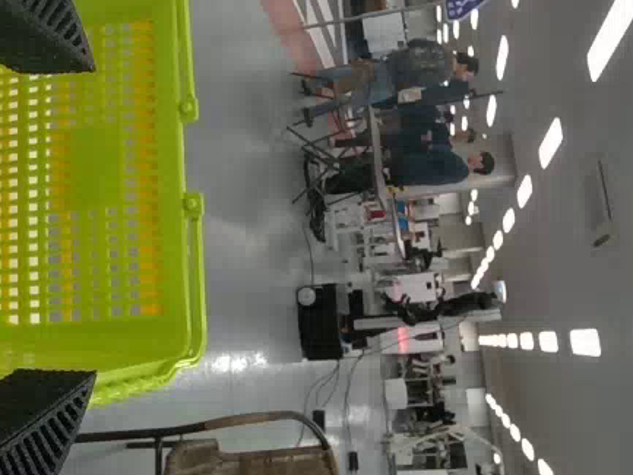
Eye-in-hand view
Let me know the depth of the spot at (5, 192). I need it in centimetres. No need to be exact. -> I'd say 49 centimetres.
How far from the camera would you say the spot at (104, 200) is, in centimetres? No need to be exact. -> 49 centimetres, roughly.
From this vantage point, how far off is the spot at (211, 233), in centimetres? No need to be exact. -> 296 centimetres, roughly.
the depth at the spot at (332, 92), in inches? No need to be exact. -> Around 221 inches.
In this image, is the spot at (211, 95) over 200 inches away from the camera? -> No.
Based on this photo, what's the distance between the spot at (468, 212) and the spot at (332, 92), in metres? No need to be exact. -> Around 3.99 metres, point to point.
